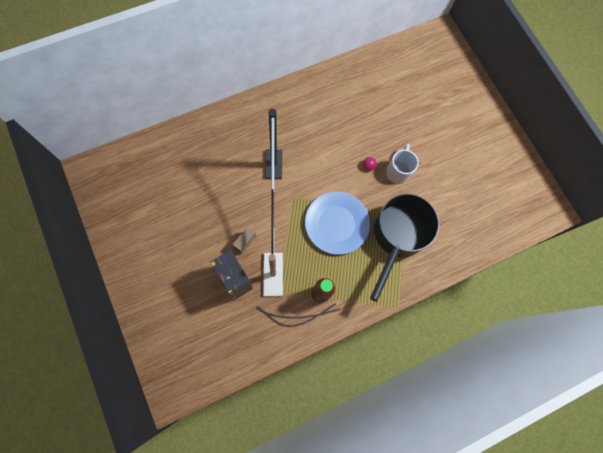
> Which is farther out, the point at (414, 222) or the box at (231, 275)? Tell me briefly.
The point at (414, 222) lies farther out.
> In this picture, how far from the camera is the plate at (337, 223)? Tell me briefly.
The camera is 4.5 feet from the plate at (337, 223).
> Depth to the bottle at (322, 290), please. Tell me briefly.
About 3.8 feet.
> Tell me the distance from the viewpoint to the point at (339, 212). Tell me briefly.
I'd estimate 4.5 feet.
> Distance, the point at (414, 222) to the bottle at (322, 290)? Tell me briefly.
It comes to 1.3 feet.
